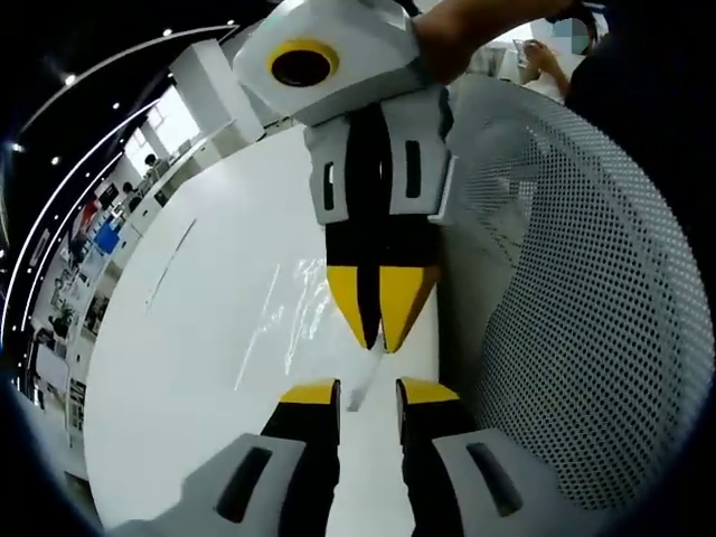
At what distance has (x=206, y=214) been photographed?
0.505 m

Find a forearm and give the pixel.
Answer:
[469,27]

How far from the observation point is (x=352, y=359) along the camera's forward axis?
196 mm

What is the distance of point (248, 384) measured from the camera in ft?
0.675

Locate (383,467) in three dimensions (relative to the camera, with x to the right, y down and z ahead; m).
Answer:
(0.014, 0.151, 0.134)

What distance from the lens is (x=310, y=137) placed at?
121 mm

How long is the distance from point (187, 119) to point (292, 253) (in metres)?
5.190

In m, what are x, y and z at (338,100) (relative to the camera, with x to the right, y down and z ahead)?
(-0.012, -0.080, 0.090)

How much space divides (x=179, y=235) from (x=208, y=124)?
13.999 ft

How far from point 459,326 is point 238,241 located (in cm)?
35.7

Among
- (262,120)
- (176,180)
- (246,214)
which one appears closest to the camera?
(246,214)

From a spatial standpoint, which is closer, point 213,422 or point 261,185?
point 213,422

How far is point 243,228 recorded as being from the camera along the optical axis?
38.3 centimetres

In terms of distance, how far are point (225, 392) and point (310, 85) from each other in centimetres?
28.3

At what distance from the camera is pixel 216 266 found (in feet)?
1.128

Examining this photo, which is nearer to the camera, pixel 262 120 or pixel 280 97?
pixel 280 97

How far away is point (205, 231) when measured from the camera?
0.445m

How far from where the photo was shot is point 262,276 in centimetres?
29.2
